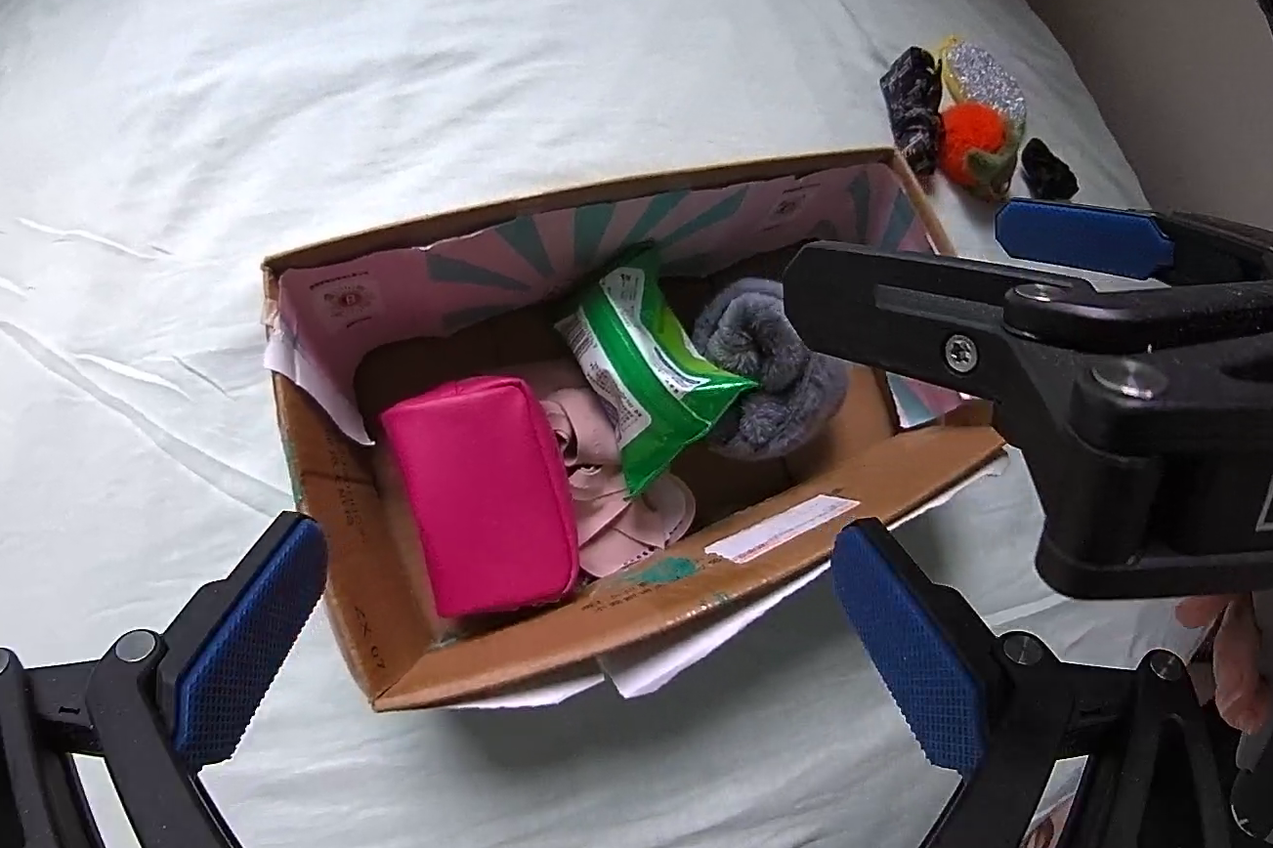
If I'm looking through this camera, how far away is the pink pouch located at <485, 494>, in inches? It's 9.3 in away.
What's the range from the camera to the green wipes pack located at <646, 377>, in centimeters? It's 24.9 cm away.
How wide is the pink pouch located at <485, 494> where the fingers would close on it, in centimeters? Probably around 6.8 cm.
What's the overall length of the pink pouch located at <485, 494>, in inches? Probably 3.9 in.
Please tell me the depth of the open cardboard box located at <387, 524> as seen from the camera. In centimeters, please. It's roughly 25.8 cm from the lens.
